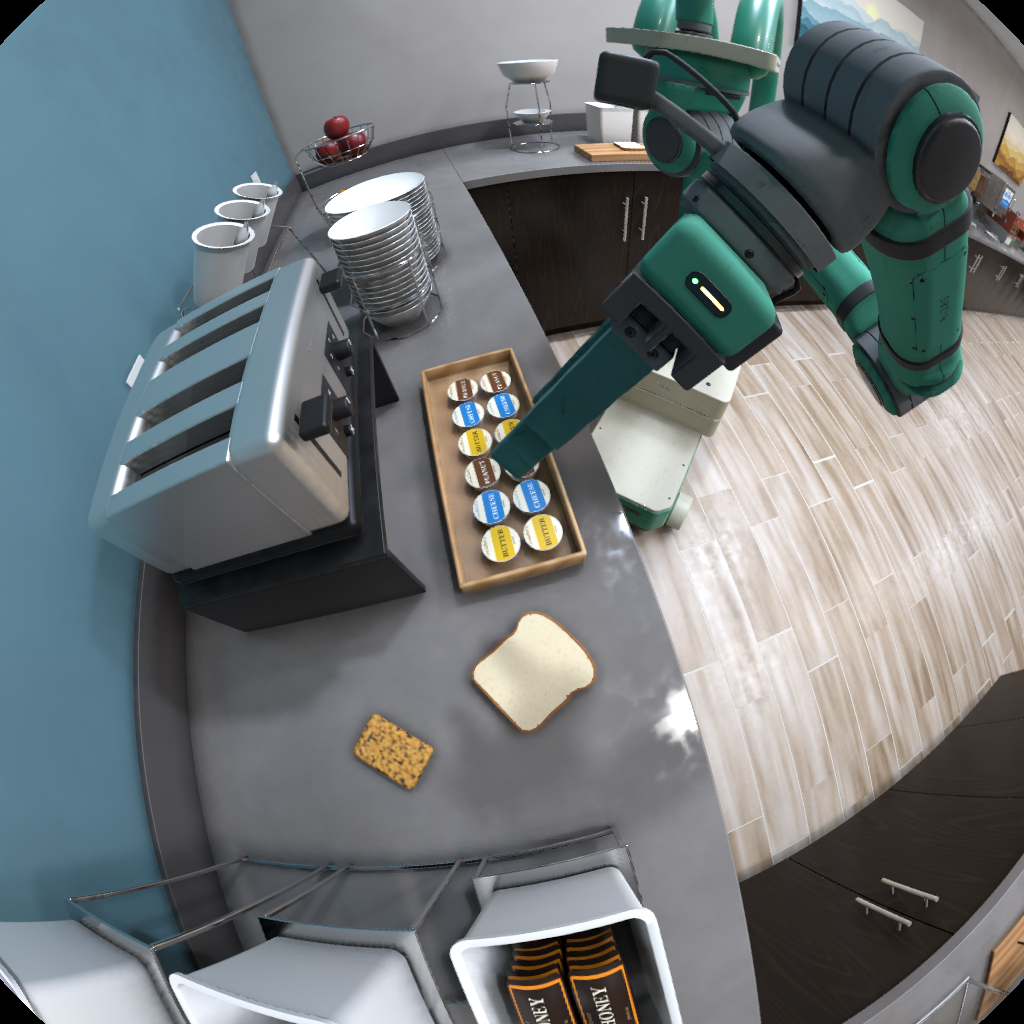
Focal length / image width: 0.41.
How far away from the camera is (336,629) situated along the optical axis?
483 millimetres

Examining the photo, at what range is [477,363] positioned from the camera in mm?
635

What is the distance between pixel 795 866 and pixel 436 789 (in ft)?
4.131

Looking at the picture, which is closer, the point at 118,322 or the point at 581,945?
the point at 581,945

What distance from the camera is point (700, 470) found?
1550 mm

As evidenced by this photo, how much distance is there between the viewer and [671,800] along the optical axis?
0.358 m

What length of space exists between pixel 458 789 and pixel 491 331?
0.696m

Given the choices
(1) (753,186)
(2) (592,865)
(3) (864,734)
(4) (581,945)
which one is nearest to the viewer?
(1) (753,186)

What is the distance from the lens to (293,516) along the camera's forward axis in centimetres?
32.0

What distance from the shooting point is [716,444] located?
5.237ft

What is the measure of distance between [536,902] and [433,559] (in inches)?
15.65

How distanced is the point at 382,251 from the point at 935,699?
7.743 ft

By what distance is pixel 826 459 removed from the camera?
1.513 m

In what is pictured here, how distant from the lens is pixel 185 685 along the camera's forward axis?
452 mm

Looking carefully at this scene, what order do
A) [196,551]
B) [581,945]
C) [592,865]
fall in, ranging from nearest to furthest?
1. [581,945]
2. [592,865]
3. [196,551]

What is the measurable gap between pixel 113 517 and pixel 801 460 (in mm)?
2073

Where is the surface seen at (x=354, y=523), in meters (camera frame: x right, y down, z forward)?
(-0.143, 0.010, 0.360)

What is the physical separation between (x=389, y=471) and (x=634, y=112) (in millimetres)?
1799

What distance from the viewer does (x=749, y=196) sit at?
10.7 centimetres

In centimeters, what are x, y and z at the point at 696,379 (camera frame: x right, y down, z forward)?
(6.9, -4.9, 14.0)

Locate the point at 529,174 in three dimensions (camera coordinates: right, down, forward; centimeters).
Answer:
(6.1, -117.2, 112.0)

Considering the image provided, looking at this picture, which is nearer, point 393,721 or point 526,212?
point 393,721
